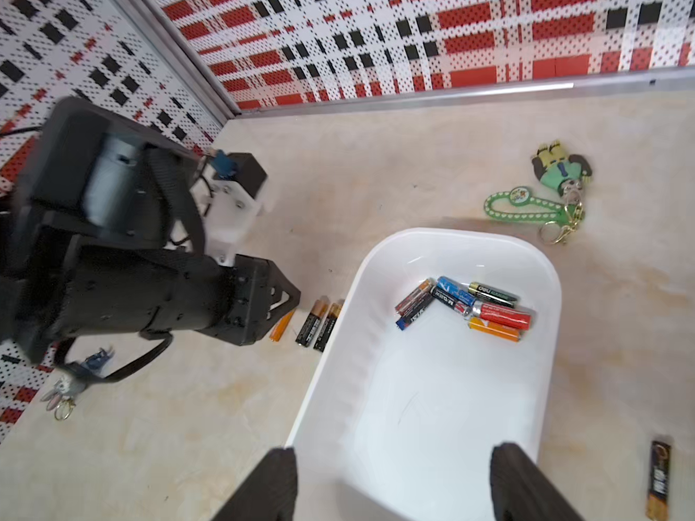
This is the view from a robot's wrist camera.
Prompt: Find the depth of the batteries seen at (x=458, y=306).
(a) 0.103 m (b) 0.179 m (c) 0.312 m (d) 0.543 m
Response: (c)

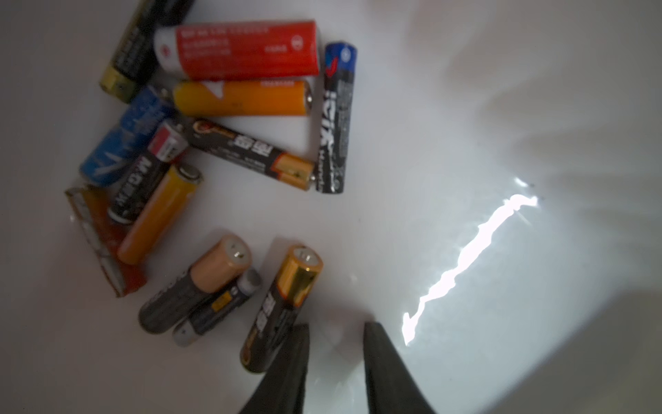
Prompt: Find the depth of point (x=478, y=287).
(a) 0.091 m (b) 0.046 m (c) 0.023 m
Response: (a)

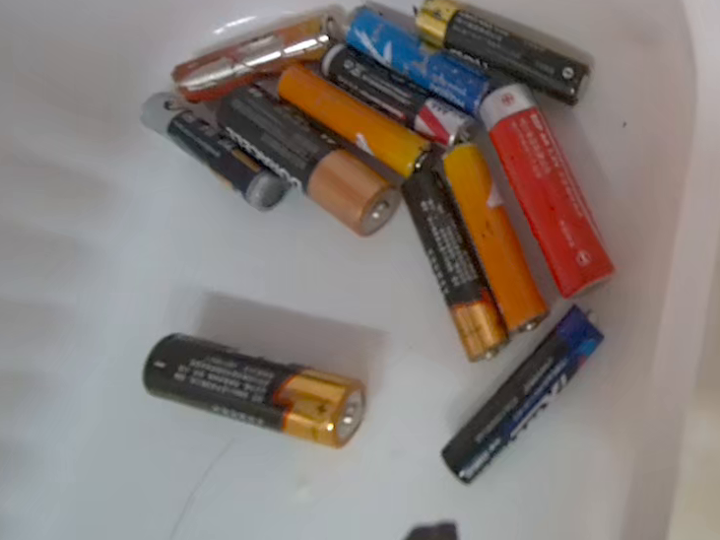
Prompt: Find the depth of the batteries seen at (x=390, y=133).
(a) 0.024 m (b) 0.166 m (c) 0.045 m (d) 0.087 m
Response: (b)

